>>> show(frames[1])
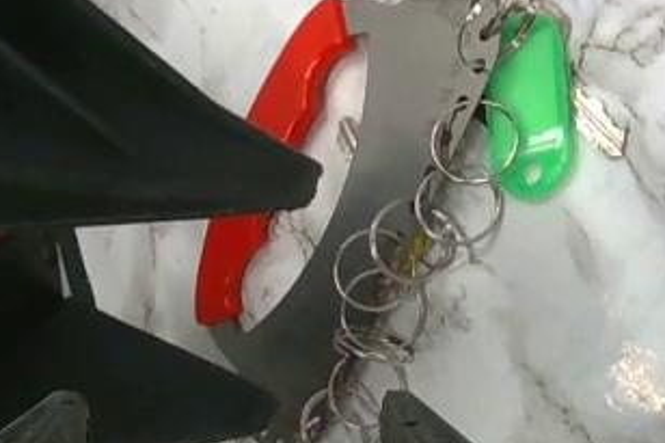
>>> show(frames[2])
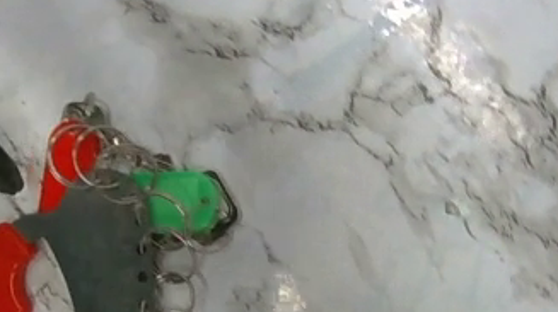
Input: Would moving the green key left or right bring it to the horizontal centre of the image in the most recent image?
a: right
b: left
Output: a
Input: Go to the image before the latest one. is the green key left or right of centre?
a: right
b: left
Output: a
